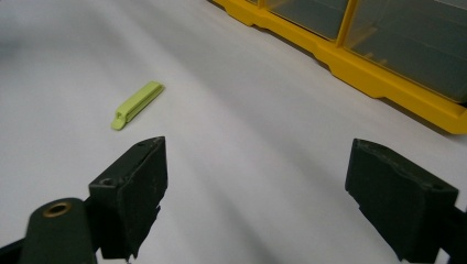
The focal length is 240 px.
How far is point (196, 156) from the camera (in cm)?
20.1
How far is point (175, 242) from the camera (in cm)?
15.9
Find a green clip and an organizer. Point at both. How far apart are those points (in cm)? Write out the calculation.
Green clip: pixel (127, 111), depth ≈ 22.3 cm
Organizer: pixel (390, 43), depth ≈ 20.7 cm
Difference across the image ≈ 24.3 cm
Depth difference = 22.3 − 20.7 = 1.6 cm
Total distance = √(difference across the image² + depth difference²) = √(24.3² + 1.6²) = 24.4 cm
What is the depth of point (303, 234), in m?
0.16
